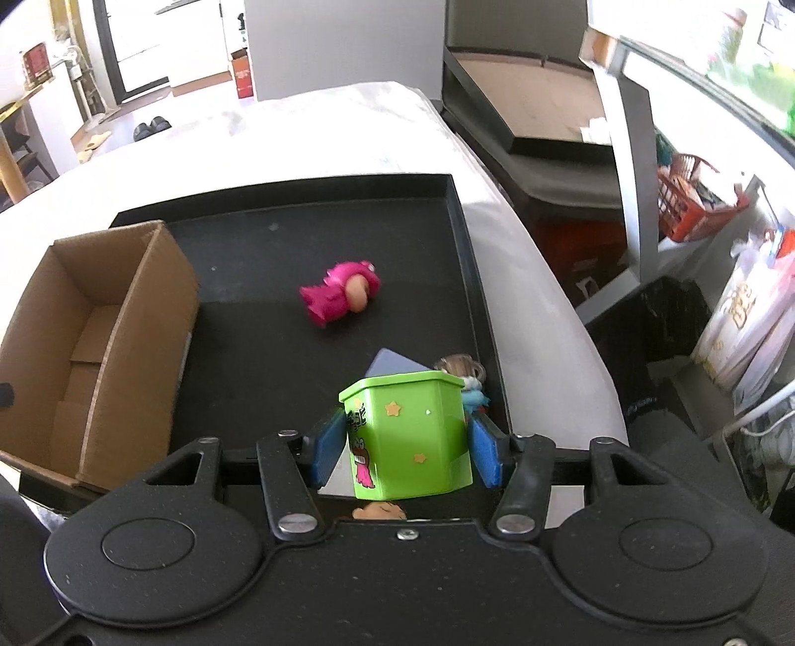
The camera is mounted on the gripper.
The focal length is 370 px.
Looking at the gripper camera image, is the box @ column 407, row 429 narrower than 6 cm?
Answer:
yes
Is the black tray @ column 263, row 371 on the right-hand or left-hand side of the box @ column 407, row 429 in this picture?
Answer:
left
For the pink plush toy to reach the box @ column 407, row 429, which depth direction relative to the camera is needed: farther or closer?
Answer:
closer
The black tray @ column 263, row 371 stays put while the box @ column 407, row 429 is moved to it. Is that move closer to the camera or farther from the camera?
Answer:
farther
